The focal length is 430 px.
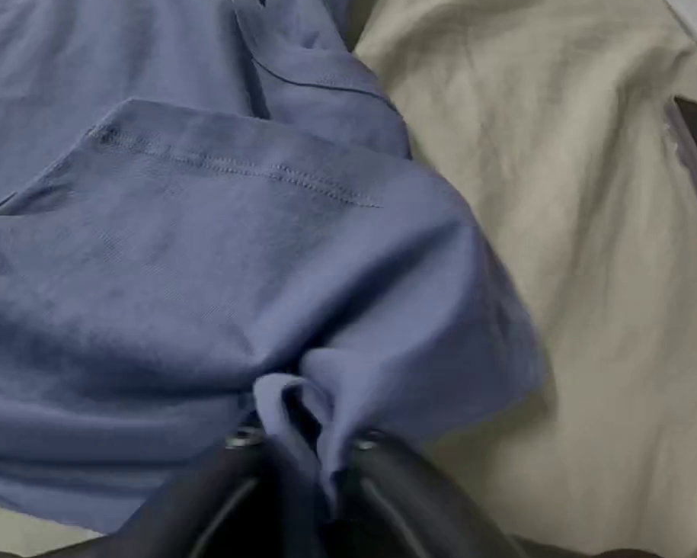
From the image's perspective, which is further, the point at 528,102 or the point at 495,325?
the point at 528,102

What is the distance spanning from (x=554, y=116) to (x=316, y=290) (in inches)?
5.87

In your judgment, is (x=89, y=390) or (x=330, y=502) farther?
(x=89, y=390)

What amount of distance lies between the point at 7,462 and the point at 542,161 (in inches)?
9.00

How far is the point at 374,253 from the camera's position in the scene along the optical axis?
118 millimetres

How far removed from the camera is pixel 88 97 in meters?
0.148

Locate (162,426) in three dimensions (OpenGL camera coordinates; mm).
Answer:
(-51, -42, -110)

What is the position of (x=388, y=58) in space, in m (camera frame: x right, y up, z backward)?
(0.020, 0.100, -0.180)

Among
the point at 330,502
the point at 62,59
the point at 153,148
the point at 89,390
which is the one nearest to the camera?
the point at 330,502

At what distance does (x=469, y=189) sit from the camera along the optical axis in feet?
0.517

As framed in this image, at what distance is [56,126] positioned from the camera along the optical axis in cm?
14.1

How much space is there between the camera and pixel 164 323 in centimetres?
11.2

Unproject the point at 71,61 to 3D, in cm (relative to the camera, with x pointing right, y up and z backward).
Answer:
(-12.8, 9.9, -15.5)

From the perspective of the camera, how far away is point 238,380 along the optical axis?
0.112 m

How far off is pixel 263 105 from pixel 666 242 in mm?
190

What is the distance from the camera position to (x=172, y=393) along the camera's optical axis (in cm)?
11.3

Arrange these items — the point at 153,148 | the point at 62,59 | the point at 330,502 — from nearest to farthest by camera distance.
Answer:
the point at 330,502
the point at 153,148
the point at 62,59

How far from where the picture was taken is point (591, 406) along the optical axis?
0.444ft

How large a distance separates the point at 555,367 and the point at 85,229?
0.165m

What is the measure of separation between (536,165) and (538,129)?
0.022 metres

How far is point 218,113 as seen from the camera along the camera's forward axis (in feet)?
0.446

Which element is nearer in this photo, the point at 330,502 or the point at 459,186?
the point at 330,502

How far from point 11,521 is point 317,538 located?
0.100 meters
